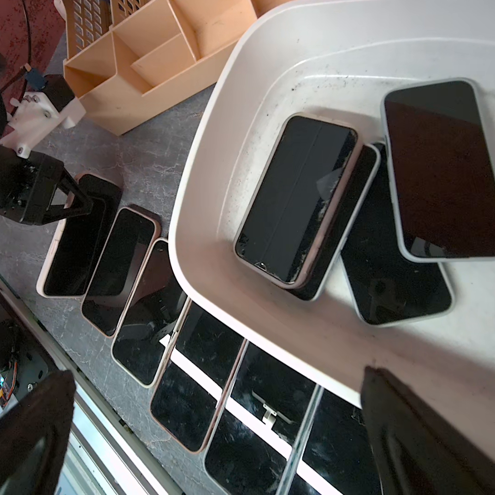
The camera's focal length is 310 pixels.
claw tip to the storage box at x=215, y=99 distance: 26.4 centimeters
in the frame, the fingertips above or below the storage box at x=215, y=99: below
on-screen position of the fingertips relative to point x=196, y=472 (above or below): above
